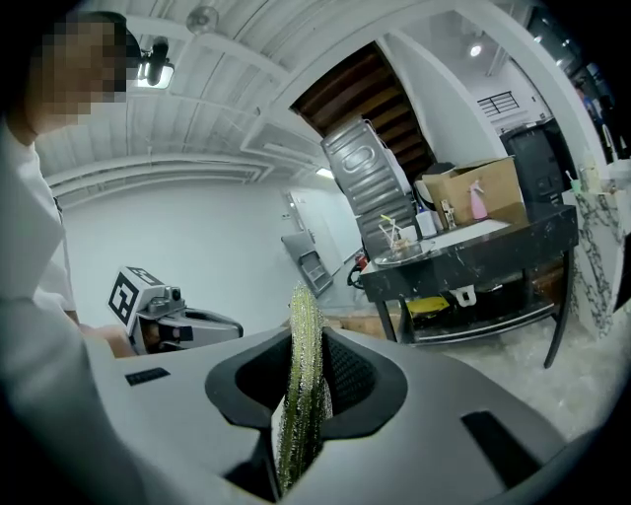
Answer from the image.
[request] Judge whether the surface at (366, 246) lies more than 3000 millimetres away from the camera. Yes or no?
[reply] No
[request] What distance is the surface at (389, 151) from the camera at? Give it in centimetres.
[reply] 113.6 centimetres
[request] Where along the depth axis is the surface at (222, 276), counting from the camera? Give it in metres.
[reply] 1.653 metres
